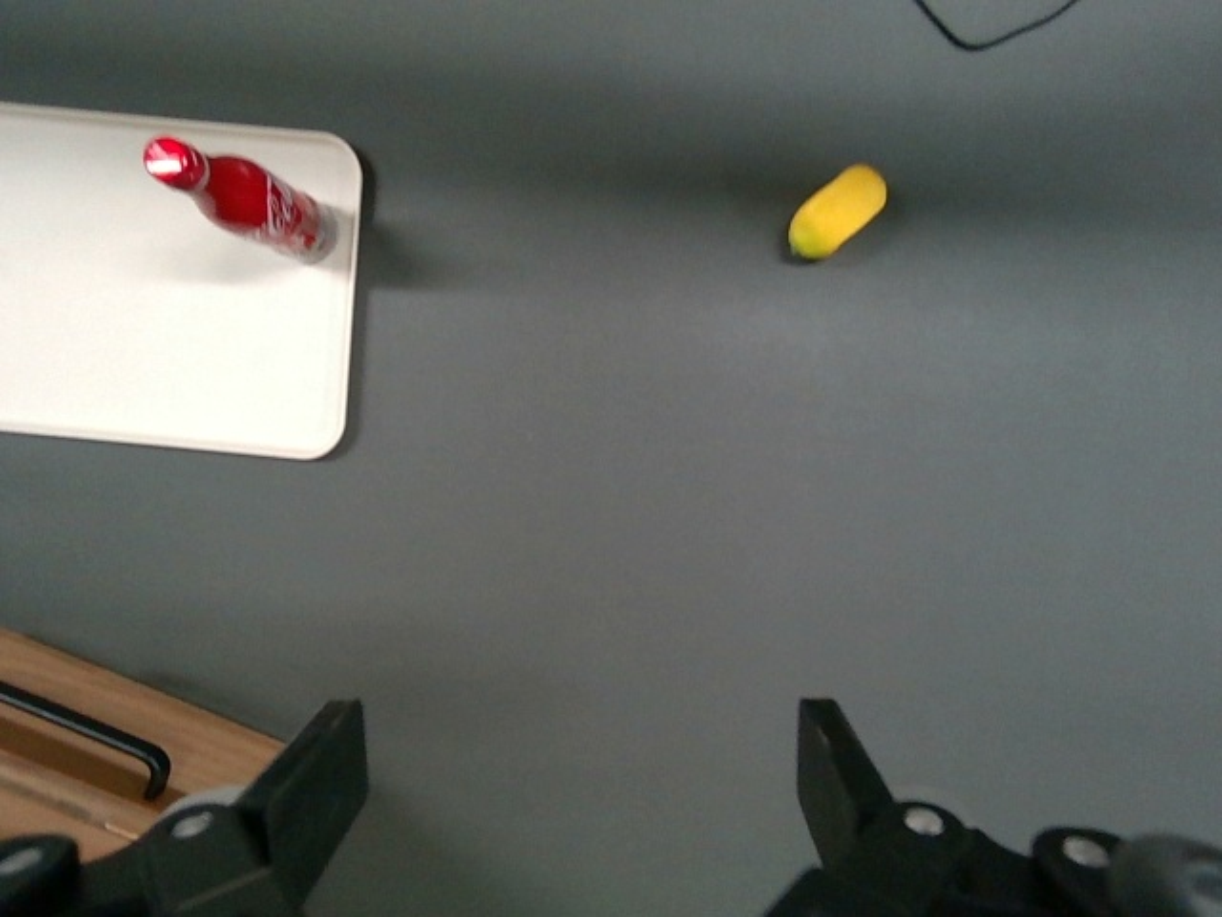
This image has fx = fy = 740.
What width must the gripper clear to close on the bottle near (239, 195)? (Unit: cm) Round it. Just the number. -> 5
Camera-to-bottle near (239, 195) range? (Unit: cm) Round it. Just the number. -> 48
